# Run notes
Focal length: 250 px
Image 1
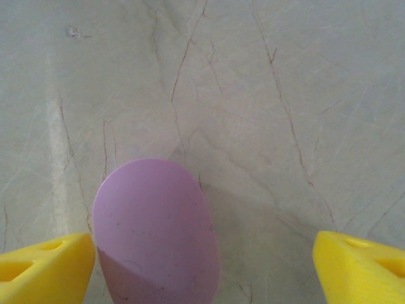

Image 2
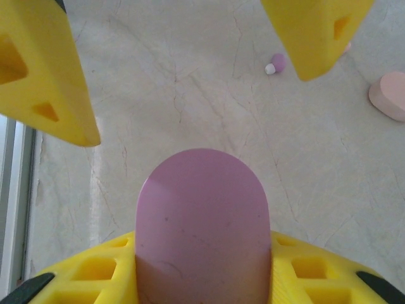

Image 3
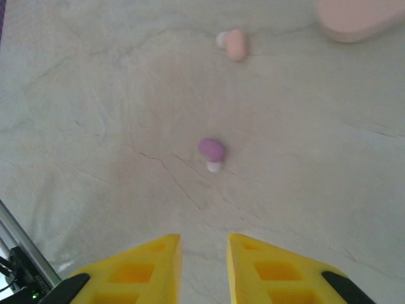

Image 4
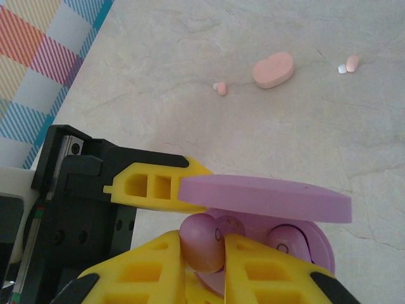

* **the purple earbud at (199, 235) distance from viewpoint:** 8 centimetres
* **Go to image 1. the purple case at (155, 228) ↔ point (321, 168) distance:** 8 centimetres
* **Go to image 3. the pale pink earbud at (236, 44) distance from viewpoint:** 18 centimetres
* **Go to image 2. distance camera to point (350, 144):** 27 centimetres
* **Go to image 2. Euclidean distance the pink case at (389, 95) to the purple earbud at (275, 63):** 12 centimetres
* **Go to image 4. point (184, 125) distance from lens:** 43 centimetres
